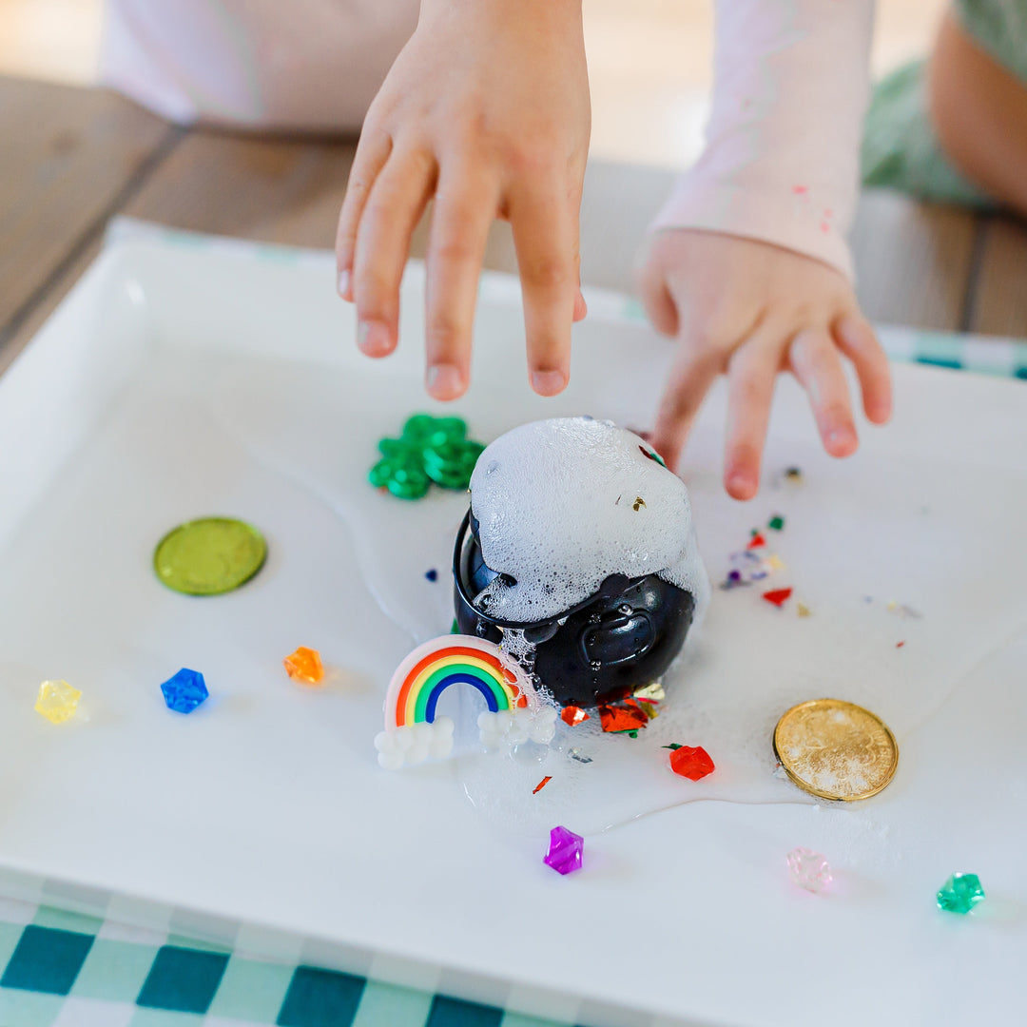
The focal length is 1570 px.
* **the gold coin at (836, 749)_width:** 3.3 centimetres
* **the rainbow toy at (445, 674) grip opening:** 3.8 centimetres
* **physical length of the white cloud shape at (414, 744):** 2.0 centimetres
* **the green coin at (209, 555) or the white cloud shape at (414, 744) farther away:** the green coin
